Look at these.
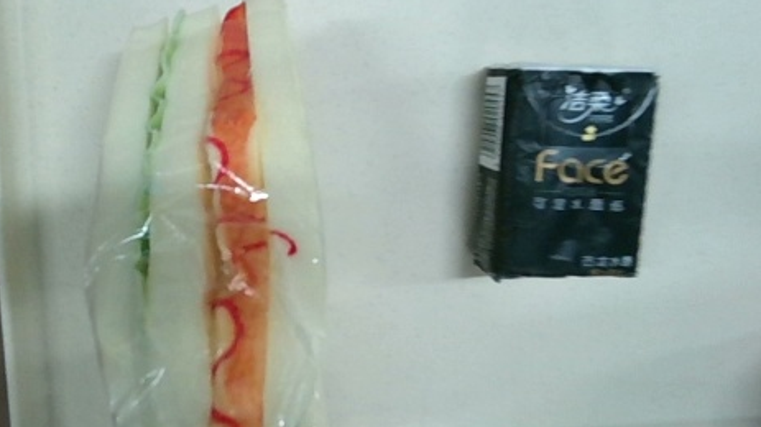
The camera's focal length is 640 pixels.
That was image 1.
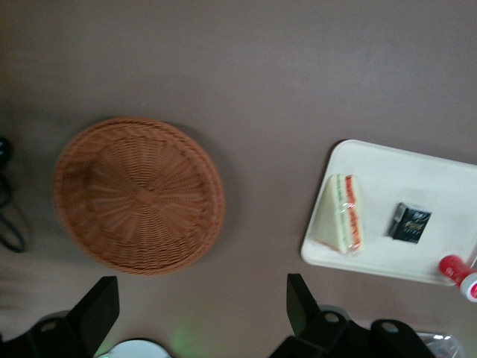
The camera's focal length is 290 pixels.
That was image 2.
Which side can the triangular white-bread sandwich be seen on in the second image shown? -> right
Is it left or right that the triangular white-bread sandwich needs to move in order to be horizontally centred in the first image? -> right
